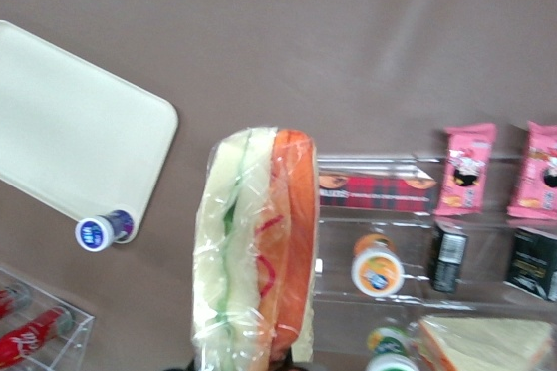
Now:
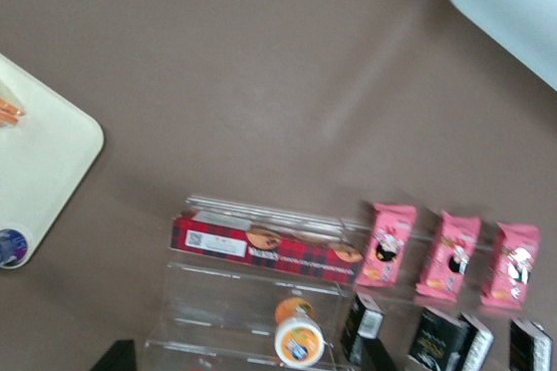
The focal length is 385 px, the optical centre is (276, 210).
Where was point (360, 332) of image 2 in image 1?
[442, 258]
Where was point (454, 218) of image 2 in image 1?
[545, 128]
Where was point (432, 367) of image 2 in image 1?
[534, 290]
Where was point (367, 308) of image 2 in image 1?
[446, 233]
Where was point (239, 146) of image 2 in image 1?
[299, 97]
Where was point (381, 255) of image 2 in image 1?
[460, 181]
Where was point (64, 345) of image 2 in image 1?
[176, 305]
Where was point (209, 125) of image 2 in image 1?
[267, 83]
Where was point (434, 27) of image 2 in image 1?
out of view
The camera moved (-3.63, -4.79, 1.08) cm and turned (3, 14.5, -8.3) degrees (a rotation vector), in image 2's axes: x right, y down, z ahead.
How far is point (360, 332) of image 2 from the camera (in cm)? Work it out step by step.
In image 1: (442, 258)
Lens distortion: small
With the camera's turn undone = (442, 258) rotated by (-3, -14.5, 8.3) degrees = (328, 290)
Disparity in y = 290 - 332 = -42 px
Pixels from centre = 290 - 210 = 80 px
Depth = (focal length * move down - pixels from centre * move ahead) / disparity = (385 * (-4.79) - 80 * 1.08) / (-42) = (-1844.15 - 86.4) / (-42) = -1930.55 / (-42) = 46.0 cm
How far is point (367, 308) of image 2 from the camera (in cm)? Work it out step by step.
In image 1: (446, 233)
Lens distortion: small
With the camera's turn undone = (446, 233) rotated by (-3, -14.5, 8.3) degrees = (334, 267)
Disparity in y = 267 - 308 = -41 px
Pixels from centre = 267 - 210 = 57 px
Depth = (focal length * move down - pixels from centre * move ahead) / disparity = (385 * (-4.79) - 57 * 1.08) / (-41) = (-1844.15 - 61.56) / (-41) = -1905.71 / (-41) = 46.5 cm
